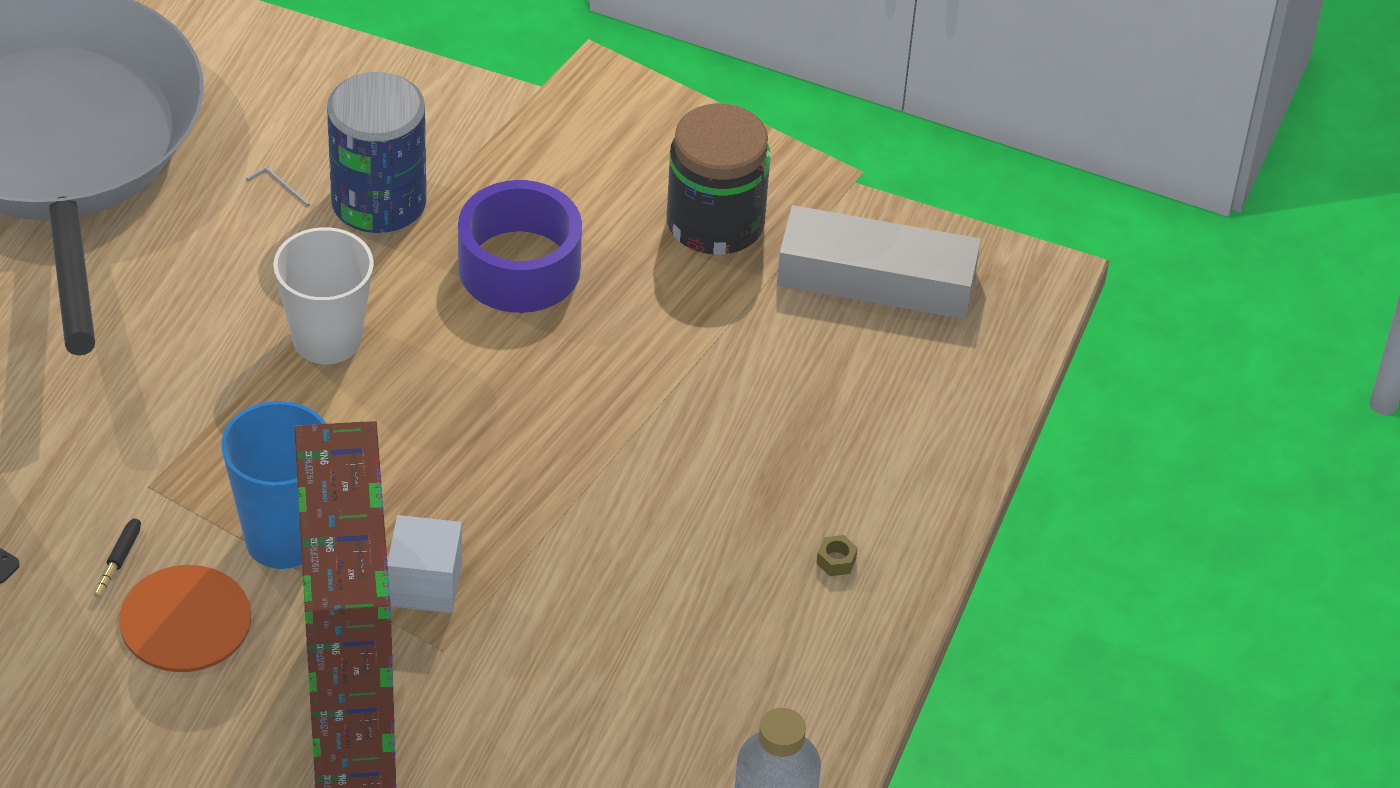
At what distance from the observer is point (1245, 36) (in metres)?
3.649

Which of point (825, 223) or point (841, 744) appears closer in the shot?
point (841, 744)

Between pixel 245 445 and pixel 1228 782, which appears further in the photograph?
pixel 1228 782

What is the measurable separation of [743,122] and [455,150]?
0.251 metres

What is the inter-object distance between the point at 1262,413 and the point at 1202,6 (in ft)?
1.340

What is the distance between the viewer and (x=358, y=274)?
9.012 feet

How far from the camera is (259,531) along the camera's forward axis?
259.4 centimetres

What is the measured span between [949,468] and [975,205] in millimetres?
1144

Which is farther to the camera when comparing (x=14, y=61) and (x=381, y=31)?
(x=381, y=31)

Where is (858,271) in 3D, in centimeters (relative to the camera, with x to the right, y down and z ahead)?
(12.1, -9.3, 280.2)

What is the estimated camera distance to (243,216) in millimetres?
2855

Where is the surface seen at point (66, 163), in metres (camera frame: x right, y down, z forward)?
(-0.496, -0.180, 2.878)

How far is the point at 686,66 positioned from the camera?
394.7cm

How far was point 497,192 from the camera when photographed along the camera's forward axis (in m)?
2.817

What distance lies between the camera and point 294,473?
2633 millimetres

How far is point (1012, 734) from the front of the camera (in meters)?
3.389

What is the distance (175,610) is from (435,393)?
274mm
